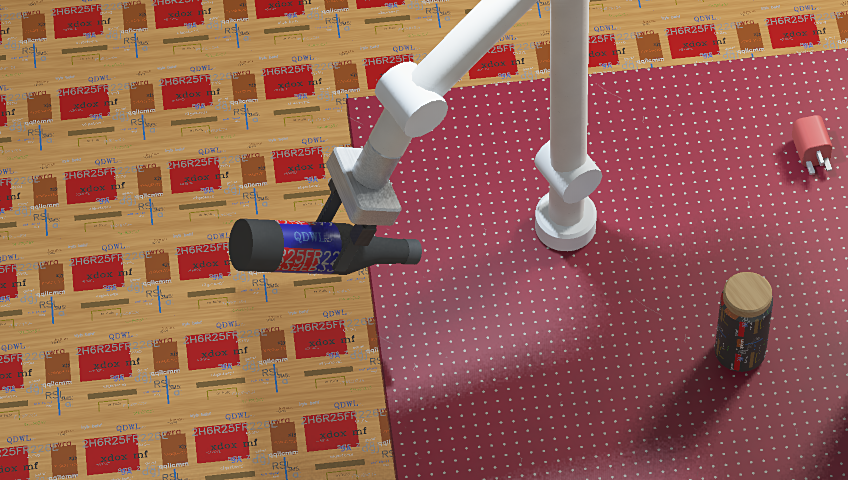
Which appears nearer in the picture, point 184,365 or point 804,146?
point 804,146

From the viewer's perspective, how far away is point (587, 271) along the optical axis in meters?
4.183

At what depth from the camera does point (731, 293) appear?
4002mm

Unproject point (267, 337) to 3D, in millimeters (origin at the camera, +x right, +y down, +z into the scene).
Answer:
(-226, 141, 4912)

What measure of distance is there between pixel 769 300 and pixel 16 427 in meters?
1.304

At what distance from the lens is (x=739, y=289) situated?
4.005m

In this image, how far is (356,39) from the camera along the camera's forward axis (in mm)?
5213

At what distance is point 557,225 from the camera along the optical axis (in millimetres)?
4180

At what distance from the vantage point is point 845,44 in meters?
5.201

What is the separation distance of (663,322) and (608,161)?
0.812ft

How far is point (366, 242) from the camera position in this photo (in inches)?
152.40

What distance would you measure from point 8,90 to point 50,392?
54.5 cm

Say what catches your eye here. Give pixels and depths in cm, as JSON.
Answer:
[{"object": "charger", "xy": [812, 142], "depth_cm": 423.7}]

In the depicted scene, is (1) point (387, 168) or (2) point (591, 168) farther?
(2) point (591, 168)

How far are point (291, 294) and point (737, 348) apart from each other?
1.065 metres

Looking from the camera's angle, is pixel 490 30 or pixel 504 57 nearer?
pixel 490 30

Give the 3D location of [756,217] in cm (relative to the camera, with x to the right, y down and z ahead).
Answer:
(41.3, -2.8, 422.7)

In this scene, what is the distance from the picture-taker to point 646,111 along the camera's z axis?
4319 millimetres
